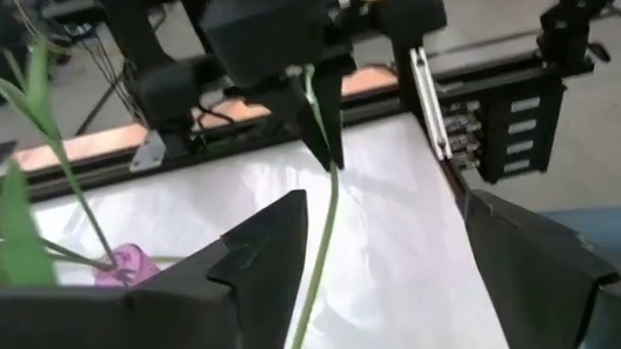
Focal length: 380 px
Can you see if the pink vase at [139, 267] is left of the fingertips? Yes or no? Yes
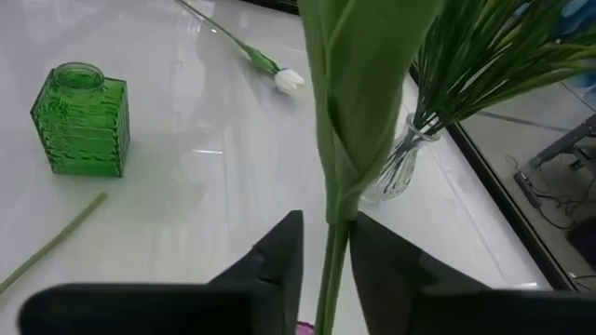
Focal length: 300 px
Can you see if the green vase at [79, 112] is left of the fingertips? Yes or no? Yes
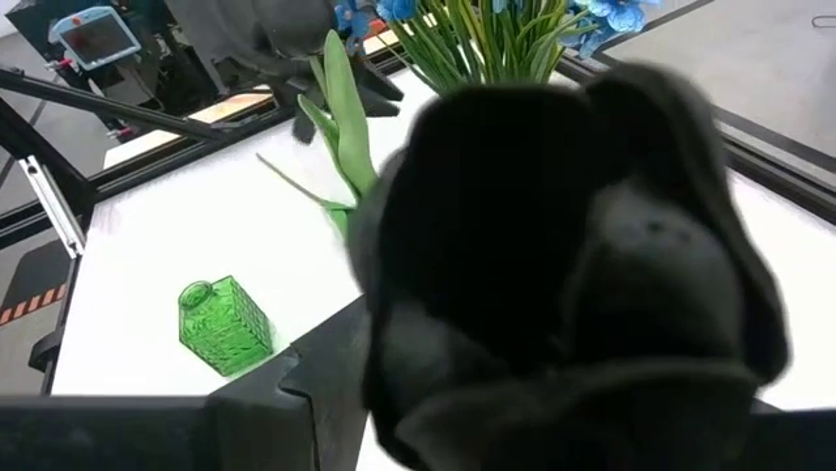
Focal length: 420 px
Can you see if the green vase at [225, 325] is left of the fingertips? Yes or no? Yes
